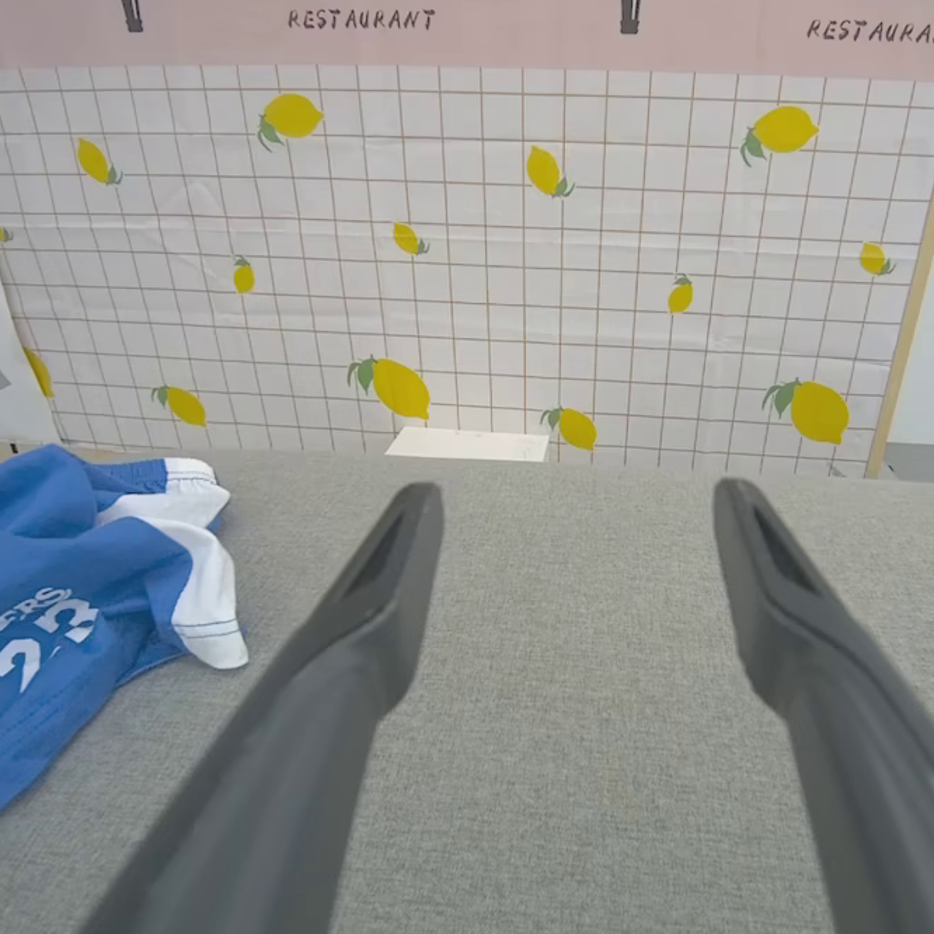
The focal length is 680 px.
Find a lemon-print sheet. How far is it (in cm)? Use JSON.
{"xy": [331, 253], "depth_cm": 89.1}
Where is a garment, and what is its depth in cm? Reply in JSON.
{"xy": [44, 582], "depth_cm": 25.3}
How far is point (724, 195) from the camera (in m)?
0.82
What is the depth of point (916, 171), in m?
0.78
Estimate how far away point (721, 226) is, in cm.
83.0
